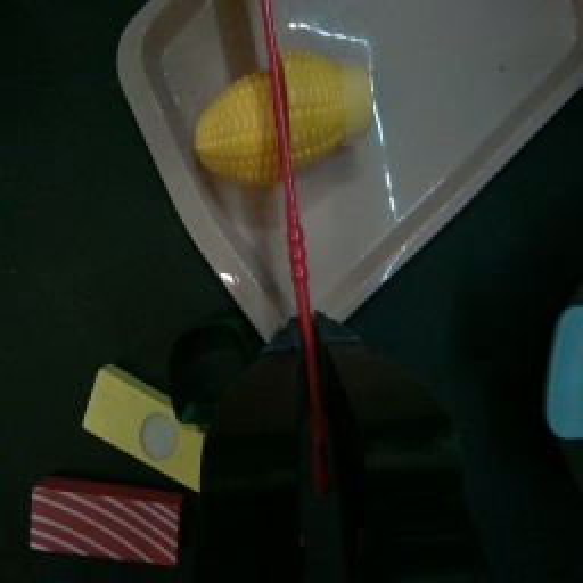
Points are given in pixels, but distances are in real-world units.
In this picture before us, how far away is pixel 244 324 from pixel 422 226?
9.7cm

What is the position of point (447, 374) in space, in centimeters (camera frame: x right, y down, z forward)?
(8.4, 3.5, 19.4)

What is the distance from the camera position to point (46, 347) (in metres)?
0.186

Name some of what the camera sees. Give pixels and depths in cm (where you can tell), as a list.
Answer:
- tray (454, 140): 18.8 cm
- thin red knife (285, 162)

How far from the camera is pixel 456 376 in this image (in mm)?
194

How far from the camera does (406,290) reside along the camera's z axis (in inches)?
7.56

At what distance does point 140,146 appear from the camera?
7.33 inches

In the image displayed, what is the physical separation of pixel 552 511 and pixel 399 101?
188mm

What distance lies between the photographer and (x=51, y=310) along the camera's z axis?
186 millimetres

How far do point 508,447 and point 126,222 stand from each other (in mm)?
226

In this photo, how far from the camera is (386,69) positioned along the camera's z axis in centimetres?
18.6

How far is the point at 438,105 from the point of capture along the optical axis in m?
0.187

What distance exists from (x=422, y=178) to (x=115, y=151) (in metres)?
0.161

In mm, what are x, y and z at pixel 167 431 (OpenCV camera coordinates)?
(-64, 54, 180)

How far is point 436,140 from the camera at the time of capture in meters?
0.187
